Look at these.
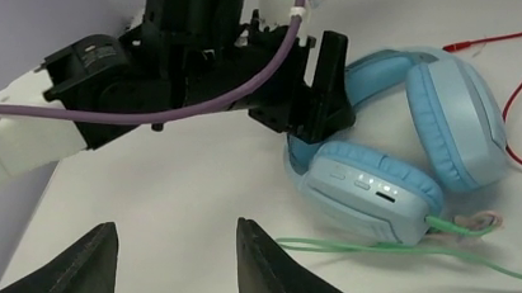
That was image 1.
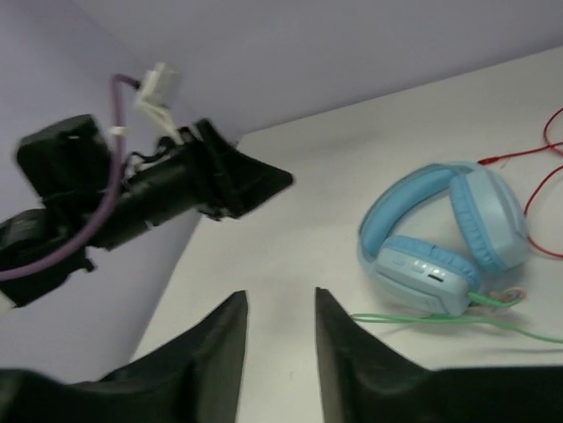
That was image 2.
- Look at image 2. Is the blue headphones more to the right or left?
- right
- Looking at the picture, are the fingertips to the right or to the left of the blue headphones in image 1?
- left
